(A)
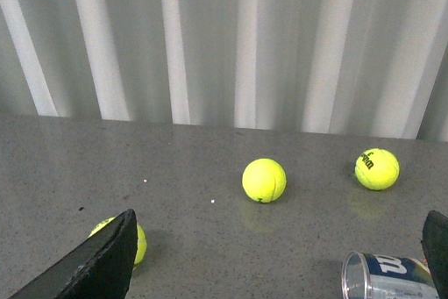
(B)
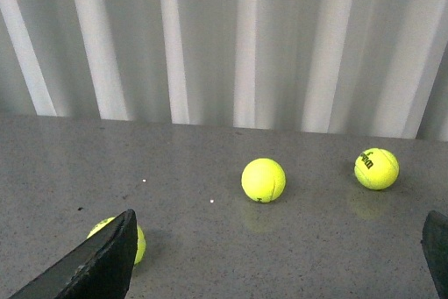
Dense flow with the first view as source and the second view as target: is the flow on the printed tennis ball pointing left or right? Left
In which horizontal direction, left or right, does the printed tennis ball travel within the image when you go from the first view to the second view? Left
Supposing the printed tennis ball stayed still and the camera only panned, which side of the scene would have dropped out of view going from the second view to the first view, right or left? Right
